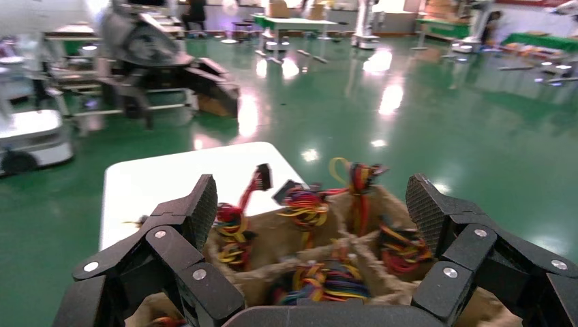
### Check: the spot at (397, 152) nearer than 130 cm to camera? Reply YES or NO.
NO

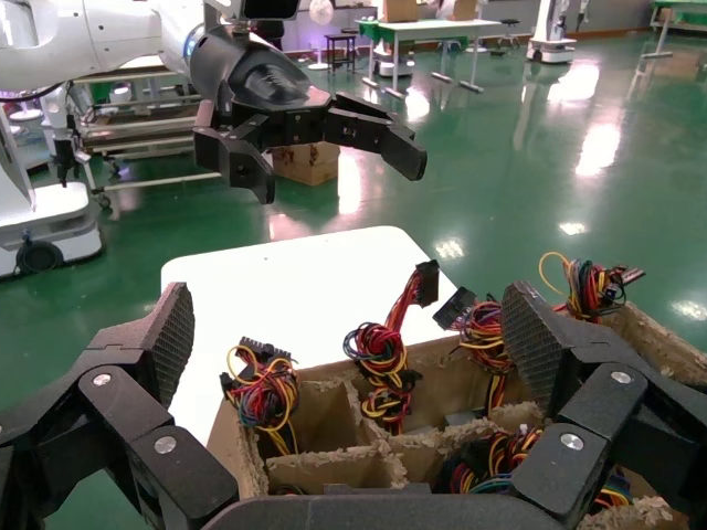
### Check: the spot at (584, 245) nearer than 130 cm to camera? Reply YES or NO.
NO

